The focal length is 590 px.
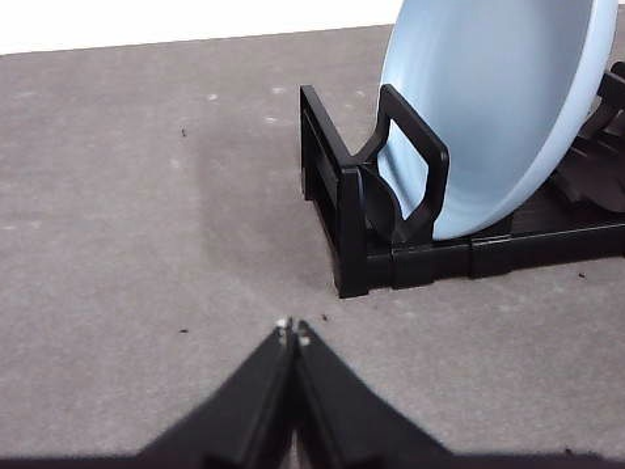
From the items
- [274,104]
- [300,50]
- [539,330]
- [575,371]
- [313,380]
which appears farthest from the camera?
[300,50]

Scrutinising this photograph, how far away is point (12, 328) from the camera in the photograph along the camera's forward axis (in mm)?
302

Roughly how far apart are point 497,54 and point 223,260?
19.4cm

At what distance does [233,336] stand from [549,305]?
0.163m

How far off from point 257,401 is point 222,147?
397 millimetres

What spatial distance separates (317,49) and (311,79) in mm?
94

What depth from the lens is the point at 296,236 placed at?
1.209 feet

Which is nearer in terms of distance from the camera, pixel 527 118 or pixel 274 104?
pixel 527 118

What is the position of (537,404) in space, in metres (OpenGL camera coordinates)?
(0.097, -0.073, -0.262)

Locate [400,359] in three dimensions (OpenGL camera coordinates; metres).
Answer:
(0.041, -0.059, -0.284)

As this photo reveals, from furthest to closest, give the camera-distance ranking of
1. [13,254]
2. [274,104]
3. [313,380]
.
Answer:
[274,104] > [13,254] > [313,380]

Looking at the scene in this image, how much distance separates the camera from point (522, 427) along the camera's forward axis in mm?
252

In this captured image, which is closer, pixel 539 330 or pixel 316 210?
pixel 539 330

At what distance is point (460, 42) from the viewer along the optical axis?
370 millimetres

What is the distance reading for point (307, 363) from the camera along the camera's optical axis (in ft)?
0.349

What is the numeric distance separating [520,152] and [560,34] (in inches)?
2.24

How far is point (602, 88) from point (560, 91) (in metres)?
0.144

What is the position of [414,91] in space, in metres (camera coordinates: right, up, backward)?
(0.069, 0.097, -0.403)

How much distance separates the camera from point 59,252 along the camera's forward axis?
14.01 inches

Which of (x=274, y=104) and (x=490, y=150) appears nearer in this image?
(x=490, y=150)

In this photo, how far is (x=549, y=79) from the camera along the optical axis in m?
0.285

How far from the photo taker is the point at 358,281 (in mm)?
320

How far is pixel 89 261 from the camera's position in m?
0.348
